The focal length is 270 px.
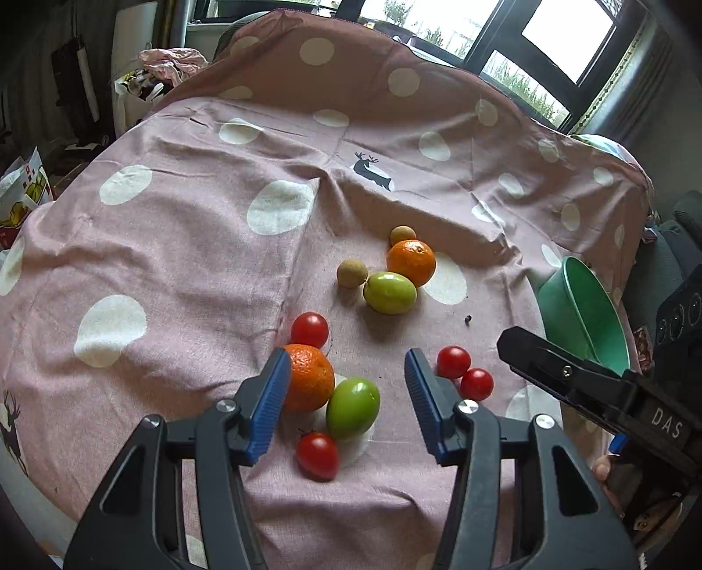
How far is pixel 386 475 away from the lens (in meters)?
0.150

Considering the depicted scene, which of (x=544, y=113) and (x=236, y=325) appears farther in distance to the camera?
(x=544, y=113)

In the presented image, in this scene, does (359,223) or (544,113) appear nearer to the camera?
(359,223)

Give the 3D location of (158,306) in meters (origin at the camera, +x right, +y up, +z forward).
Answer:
(-0.146, -0.015, 0.165)

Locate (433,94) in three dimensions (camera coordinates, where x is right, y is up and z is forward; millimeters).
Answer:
(168, 395, 431)

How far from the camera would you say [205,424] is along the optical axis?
0.211 feet

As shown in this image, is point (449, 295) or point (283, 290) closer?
point (283, 290)

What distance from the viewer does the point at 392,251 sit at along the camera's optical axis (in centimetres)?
24.0

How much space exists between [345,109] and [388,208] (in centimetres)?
30.2

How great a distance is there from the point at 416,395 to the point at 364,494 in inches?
3.26

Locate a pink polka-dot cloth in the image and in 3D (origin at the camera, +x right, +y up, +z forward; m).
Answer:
(184, 244), at (-0.146, 0.037, 0.200)

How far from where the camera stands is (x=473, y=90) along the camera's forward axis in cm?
42.9

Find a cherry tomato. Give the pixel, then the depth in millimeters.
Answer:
[309, 330], 175 millimeters

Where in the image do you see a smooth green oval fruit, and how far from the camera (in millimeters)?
(352, 408), 148 millimeters

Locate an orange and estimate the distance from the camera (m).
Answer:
[306, 376], 0.142 m

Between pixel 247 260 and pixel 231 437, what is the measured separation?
0.509ft

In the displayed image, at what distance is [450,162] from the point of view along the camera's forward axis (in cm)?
43.2

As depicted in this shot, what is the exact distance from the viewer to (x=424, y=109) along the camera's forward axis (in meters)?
0.441

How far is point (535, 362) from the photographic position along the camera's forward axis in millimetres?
95

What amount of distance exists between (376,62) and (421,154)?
227mm

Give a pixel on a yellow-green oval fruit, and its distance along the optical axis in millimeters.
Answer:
[388, 293], 210 millimeters

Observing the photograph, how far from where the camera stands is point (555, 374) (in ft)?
0.278
